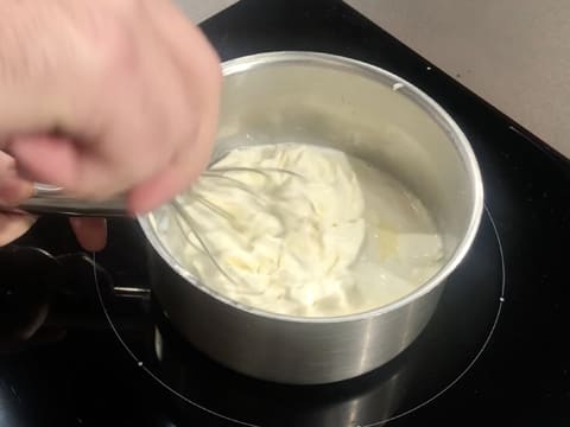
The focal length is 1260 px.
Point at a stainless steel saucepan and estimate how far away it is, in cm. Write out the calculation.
Pixel: (362, 134)
Edge pixels: (241, 369), (391, 74)
Span in pixels = √((391 - 241)² + (369 - 74)²) = 331 px
Actual span ≈ 19.0 cm
Distance = focal length · actual span / span in pixels = 1260 · 19.0 / 331 = 72.3 cm
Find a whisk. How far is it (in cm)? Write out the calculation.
Pixel: (181, 216)
Edge pixels: (0, 209), (302, 178)
Span in pixels = √((302 - 0)² + (209 - 178)²) = 304 px
Actual span ≈ 15.5 cm
Distance = focal length · actual span / span in pixels = 1260 · 15.5 / 304 = 64.2 cm
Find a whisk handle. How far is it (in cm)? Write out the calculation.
Pixel: (68, 204)
Edge pixels: (0, 205), (126, 210)
Span in pixels = √((126 - 0)² + (210 - 205)²) = 126 px
Actual span ≈ 6.4 cm
Distance = focal length · actual span / span in pixels = 1260 · 6.4 / 126 = 64.0 cm
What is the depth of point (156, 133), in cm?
51.4
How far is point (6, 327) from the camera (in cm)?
68.8
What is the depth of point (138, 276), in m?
0.72
